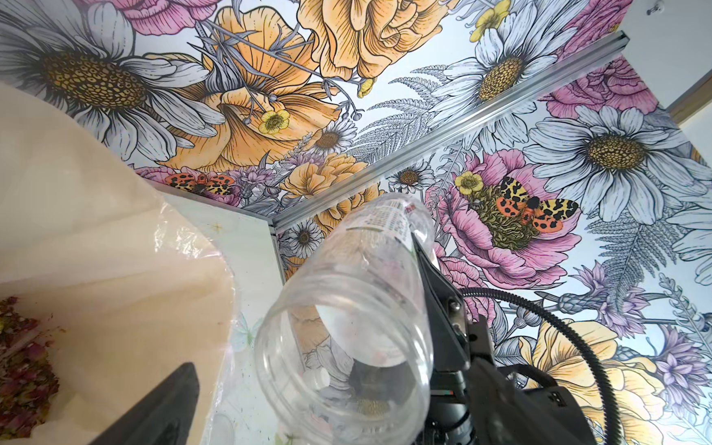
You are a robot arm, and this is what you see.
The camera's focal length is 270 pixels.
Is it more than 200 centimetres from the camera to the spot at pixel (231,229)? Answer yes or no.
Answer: no
